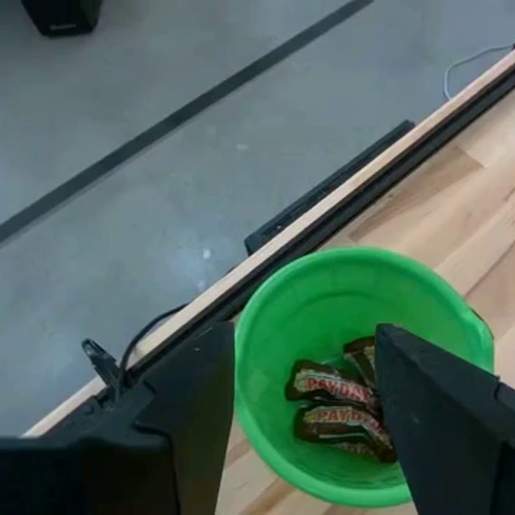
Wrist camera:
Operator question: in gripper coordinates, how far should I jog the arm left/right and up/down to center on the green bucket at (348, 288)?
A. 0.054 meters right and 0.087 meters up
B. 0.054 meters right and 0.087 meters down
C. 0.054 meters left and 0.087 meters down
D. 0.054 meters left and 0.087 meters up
B
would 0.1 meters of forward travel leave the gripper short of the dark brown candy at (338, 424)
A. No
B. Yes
B
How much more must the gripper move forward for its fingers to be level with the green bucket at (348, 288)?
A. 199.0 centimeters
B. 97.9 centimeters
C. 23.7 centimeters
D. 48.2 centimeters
C
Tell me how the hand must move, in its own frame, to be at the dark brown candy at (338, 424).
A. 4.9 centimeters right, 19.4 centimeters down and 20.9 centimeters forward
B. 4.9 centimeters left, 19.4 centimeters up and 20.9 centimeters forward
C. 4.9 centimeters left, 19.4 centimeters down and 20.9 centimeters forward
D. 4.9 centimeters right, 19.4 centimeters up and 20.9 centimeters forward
A
